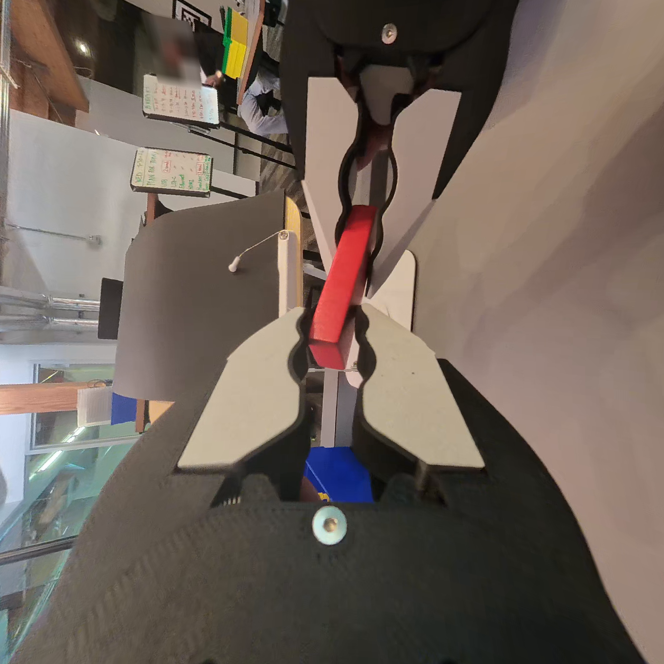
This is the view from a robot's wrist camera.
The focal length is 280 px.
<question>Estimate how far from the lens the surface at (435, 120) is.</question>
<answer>Roughly 12cm.</answer>
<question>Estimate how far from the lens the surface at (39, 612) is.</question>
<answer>Roughly 380cm.</answer>
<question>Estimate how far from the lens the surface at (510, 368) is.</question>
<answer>Roughly 27cm.</answer>
